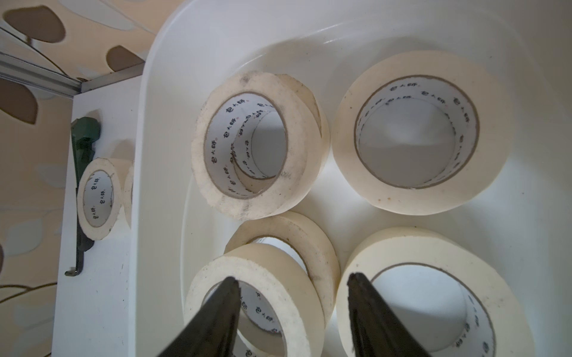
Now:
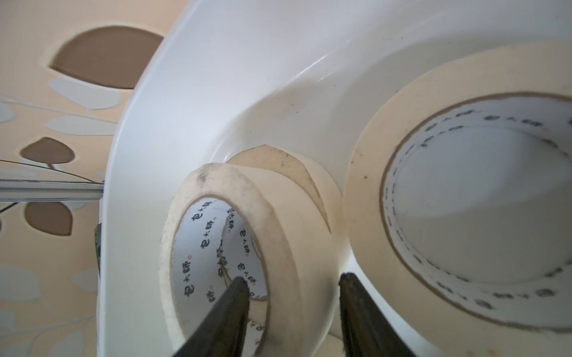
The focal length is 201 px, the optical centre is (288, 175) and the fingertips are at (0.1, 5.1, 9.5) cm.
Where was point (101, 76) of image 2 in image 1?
out of view
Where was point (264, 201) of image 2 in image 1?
[294, 99]
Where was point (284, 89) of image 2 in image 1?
[304, 39]
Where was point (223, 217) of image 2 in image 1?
[242, 121]
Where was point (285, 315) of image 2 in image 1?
[295, 161]
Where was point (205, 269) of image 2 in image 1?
[223, 153]
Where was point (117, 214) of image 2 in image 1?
[155, 94]
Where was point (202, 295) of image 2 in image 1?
[221, 167]
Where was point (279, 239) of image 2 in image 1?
[300, 121]
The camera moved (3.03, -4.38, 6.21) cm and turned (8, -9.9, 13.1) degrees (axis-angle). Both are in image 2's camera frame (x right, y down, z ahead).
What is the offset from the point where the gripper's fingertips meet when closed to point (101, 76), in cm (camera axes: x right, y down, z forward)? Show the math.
Same point in image 1: out of view, so can't triangulate
Depth ≈ 19.6 cm
Right of the camera ≈ -18.4 cm
Down from the camera ≈ -9.1 cm
From the fingertips = (right, down, depth) − fingertips = (-18.4, -9.1, 19.6) − (0.1, 5.1, 9.5) = (-18.5, -14.2, 10.1) cm
Between the fingers? no
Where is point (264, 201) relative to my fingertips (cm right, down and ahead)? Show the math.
Same point in image 1: (294, 99)
Lens distortion: small, but non-square pixels can throw off triangulation
Depth ≈ 8.4 cm
Right of the camera = (x − centre x) × depth / focal length = (264 − 288) × 8.4 / 201 = -1.0 cm
Down from the camera = (y − centre y) × depth / focal length = (201 − 175) × 8.4 / 201 = 1.1 cm
From the fingertips = (right, down, depth) − fingertips = (-1.0, 1.1, 8.4) − (0.1, 5.1, 9.5) = (-1.1, -4.0, -1.1) cm
Between the fingers? no
